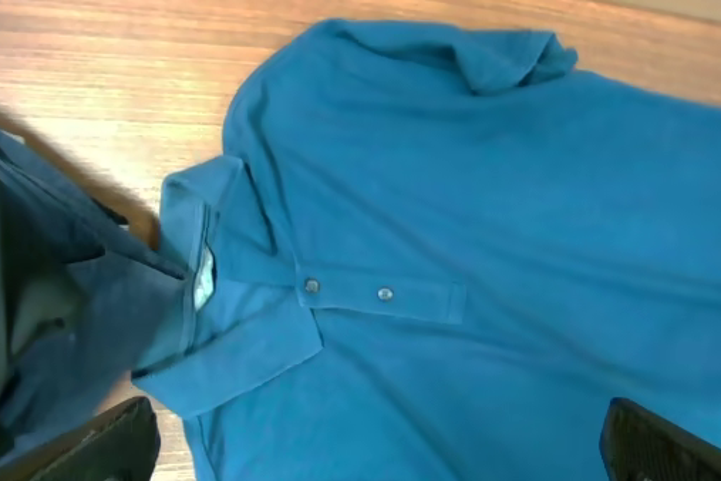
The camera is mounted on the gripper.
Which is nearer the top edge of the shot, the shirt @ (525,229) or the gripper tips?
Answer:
The shirt @ (525,229)
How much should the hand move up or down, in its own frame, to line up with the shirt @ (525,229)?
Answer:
Down 90 millimeters
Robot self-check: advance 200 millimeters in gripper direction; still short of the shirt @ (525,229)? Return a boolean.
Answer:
True
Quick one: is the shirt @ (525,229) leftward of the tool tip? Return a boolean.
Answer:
False
